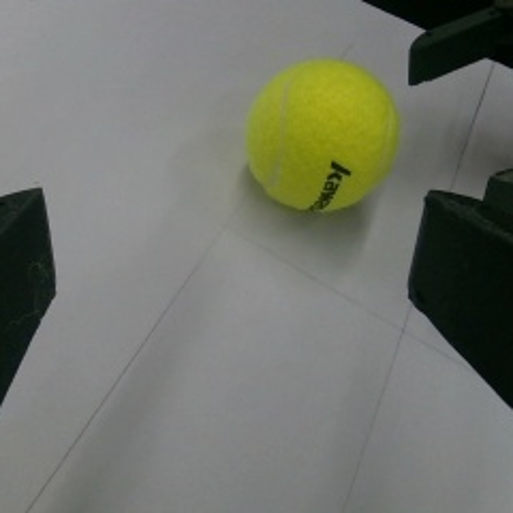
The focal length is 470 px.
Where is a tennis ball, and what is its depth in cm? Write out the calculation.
Position in the image: (323, 114)
Edge pixels: (246, 135), (396, 135)
Size in pixels = 396 - 246 = 150 px
True size: about 6.1 cm
Distance from the camera = focal length * true size / size in pixels = 470 * 6.1 / 150 = 19.1 cm
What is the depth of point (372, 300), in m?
0.212
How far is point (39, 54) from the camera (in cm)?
25.2
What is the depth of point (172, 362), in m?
0.179
